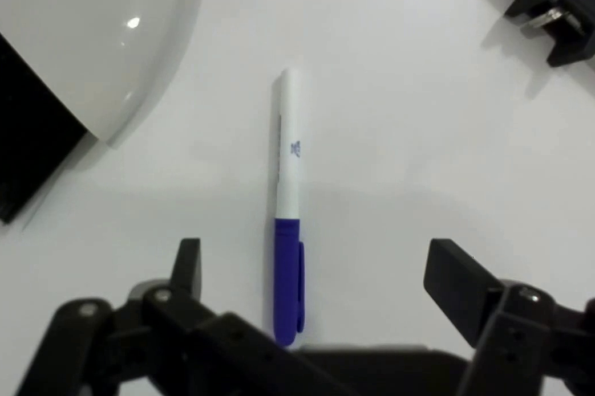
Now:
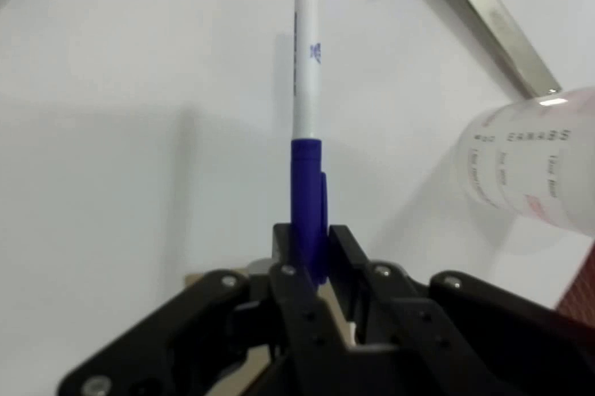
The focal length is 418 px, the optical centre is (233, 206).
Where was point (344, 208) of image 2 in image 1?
hidden
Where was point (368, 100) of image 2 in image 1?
[534, 213]
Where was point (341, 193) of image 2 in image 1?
hidden
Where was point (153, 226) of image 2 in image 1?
hidden
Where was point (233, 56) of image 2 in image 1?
[375, 171]
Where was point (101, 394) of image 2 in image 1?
on the gripper
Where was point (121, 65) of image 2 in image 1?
[254, 188]
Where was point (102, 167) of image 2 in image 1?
[231, 298]
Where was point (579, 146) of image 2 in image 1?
out of view
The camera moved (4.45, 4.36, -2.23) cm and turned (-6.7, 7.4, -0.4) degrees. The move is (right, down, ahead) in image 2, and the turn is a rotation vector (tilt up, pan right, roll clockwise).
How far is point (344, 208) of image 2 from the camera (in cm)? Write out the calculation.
In image 1: hidden, so can't triangulate
Estimated depth ≈ 26.8 cm
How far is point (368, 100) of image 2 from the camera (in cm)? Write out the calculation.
In image 1: (534, 213)
Lens distortion: small
With the camera's turn undone = (534, 213) rotated by (6.7, -7.4, 0.4) degrees = (460, 167)
Disparity in x = 460 - 368 = 92 px
Pixels from centre = 460 - 233 = 227 px
Depth = (focal length · move right - pixels from centre · move ahead) / disparity = (418 · 4.45 - 227 · (-2.23)) / 92 = (1860.1 - (-506.21)) / 92 = 2366.31 / 92 = 25.7 cm
